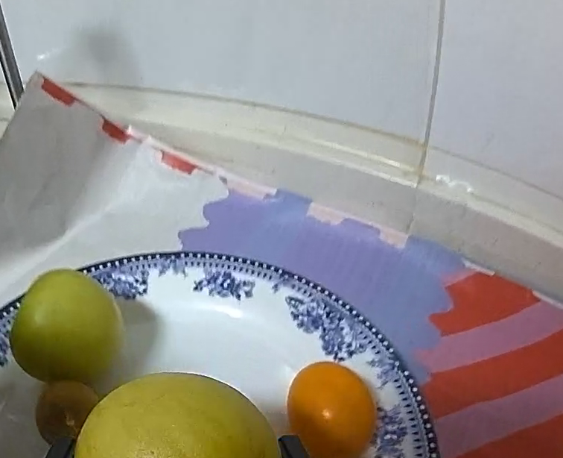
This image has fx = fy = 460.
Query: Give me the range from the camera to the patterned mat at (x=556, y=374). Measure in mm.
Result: 199mm.
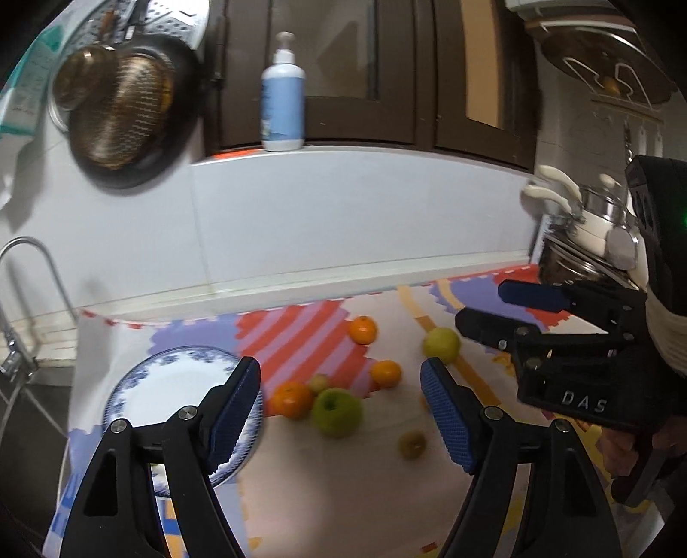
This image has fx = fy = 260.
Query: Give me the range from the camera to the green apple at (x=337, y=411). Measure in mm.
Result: 225mm.
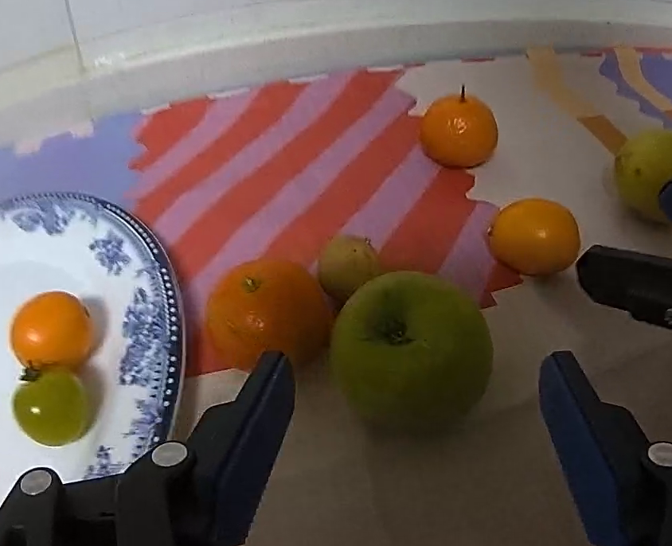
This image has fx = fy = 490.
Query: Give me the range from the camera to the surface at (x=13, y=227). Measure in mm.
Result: 223mm.
